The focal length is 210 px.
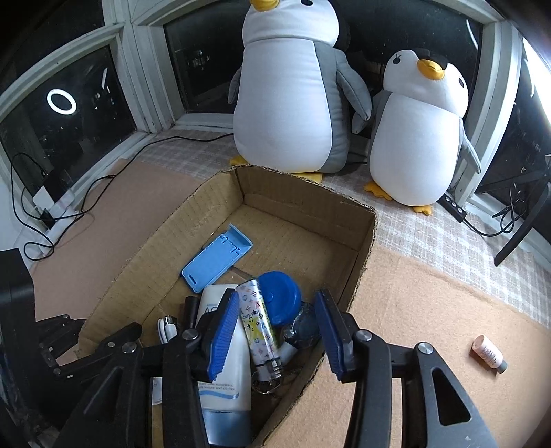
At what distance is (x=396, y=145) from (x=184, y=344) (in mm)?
260

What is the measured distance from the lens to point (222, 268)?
0.209 m

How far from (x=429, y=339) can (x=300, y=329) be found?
13.5 cm

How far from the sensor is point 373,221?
0.164 metres

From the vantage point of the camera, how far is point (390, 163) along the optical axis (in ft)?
0.709

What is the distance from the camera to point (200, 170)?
33.6 cm

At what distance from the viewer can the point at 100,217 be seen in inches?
11.63

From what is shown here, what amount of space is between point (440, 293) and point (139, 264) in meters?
0.309

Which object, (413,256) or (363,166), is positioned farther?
(363,166)

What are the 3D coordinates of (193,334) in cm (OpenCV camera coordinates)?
(-3.3, 3.8, 7.5)

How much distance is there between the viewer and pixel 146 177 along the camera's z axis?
1.135 feet

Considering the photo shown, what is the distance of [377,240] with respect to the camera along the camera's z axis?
0.228 metres

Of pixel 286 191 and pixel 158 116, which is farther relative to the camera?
pixel 158 116

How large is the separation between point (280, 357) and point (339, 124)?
0.855ft

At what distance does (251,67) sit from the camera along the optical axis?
199mm

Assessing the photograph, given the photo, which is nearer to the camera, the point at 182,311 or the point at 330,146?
the point at 182,311

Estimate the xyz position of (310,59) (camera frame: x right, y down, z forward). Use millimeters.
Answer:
(38, -197, 170)

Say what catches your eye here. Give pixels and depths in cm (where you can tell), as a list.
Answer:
- small pink tube [489,353]
- patterned tube [257,324]: 15.3 cm
- cardboard box [303,193]: 20.7 cm
- blue round case [281,300]: 16.5 cm
- dark stand leg [523,224]
